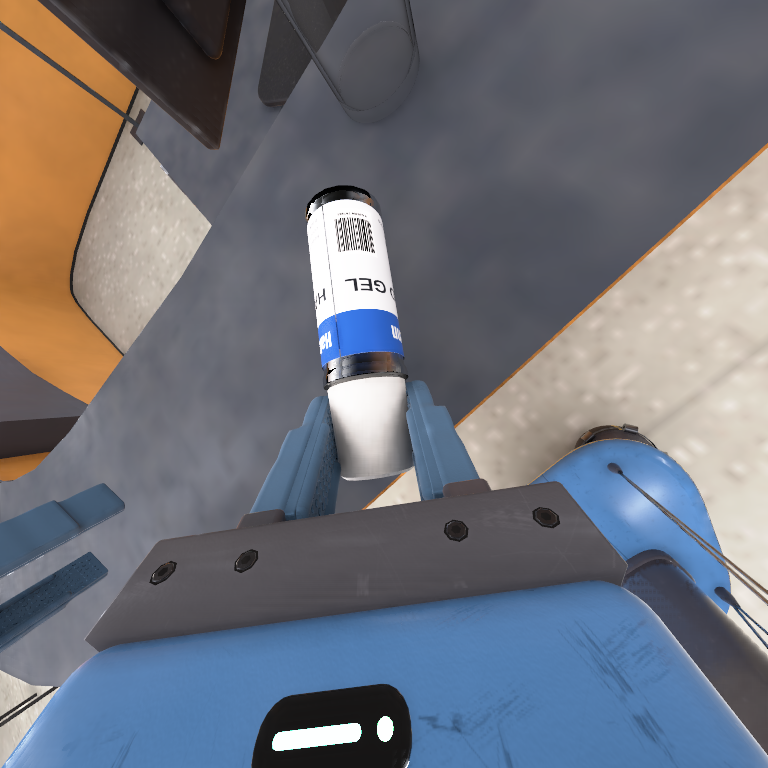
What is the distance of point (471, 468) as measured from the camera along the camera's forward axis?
0.083 m

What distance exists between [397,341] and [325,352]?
1.39 inches

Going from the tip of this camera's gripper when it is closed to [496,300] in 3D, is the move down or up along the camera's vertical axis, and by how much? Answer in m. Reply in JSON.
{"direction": "up", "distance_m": 0.074}

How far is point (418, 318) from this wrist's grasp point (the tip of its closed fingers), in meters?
0.100

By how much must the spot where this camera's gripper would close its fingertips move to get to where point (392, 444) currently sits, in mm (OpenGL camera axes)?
(10, -12, 29)

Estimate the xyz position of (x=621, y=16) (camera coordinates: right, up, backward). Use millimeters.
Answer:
(147, 227, -174)

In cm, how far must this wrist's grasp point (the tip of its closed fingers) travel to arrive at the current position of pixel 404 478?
126.9

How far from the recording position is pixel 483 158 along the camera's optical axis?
203 mm

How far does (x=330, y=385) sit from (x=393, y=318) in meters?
0.045

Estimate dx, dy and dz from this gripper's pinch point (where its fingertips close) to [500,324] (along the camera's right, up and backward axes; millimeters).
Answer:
(88, 57, -45)

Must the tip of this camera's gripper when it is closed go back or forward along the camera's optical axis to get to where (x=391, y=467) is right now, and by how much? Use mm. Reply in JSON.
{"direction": "back", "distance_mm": 31}

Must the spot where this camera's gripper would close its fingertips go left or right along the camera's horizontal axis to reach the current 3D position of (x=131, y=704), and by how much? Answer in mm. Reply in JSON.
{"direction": "left", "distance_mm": 29}

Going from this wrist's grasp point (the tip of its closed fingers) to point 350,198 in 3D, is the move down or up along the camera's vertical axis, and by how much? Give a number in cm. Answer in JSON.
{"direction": "up", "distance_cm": 10.8}

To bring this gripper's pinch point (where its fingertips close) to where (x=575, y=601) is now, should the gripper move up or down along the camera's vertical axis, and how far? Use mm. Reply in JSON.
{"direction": "down", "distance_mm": 18}

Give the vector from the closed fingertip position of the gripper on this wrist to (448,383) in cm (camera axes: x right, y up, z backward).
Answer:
(5.5, 1.5, -5.8)

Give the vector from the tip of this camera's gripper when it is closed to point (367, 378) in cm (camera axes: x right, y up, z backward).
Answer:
(-0.1, 1.7, 2.7)

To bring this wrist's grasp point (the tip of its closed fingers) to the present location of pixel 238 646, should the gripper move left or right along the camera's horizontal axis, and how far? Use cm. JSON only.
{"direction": "left", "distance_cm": 1.6}

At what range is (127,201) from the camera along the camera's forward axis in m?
2.202

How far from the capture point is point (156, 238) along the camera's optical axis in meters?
2.062

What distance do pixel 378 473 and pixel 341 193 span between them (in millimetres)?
137
